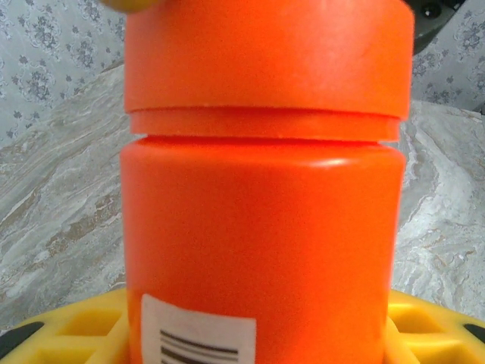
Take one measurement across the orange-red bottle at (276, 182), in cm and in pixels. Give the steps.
Real size ≈ 5.1 cm
Opposite edges: (121, 182), (400, 182)
Apparent size = 400 − 121 = 279 px
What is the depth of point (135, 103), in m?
0.052
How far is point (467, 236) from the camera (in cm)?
36.2
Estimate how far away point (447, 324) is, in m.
0.063
